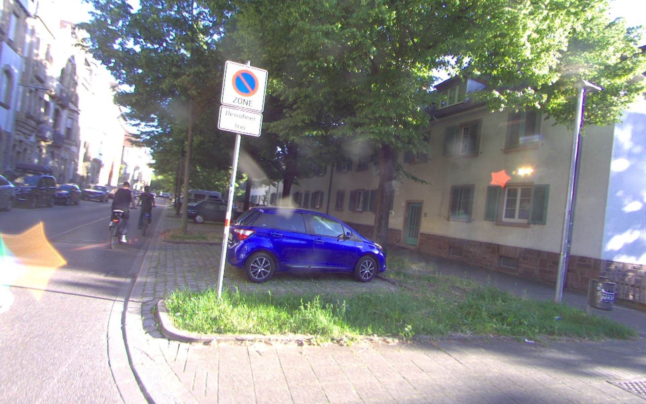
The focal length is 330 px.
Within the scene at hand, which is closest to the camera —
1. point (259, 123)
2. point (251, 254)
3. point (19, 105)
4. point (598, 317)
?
point (259, 123)

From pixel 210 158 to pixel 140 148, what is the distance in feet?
16.6

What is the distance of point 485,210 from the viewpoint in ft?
44.8

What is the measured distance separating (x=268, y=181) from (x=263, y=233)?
15.9 m

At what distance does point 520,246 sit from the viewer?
12.1 metres

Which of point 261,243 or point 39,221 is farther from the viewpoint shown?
point 39,221

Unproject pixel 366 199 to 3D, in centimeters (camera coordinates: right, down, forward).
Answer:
(277, -73, 2171)

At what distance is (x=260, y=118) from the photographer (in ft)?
15.8

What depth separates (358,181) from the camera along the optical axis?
23.0 meters

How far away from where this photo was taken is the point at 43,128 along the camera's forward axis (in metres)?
26.1

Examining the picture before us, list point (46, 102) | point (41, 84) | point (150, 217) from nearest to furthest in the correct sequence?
1. point (150, 217)
2. point (41, 84)
3. point (46, 102)

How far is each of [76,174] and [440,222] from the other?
40.6m

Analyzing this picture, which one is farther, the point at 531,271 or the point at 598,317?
the point at 531,271

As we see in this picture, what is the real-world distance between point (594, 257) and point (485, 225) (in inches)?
154

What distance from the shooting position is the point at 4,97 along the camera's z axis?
21.1 m

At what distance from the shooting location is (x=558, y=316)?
622 centimetres

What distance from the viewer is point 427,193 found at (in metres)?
16.7

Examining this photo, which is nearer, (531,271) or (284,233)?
(284,233)

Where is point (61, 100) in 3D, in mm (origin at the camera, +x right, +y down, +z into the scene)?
(-23117, -9341, 29169)

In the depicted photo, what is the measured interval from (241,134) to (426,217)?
44.4 ft

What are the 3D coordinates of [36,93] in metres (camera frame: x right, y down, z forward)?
(-20.98, -8.22, 24.17)

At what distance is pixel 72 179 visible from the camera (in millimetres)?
37474

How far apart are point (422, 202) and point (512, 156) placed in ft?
16.6
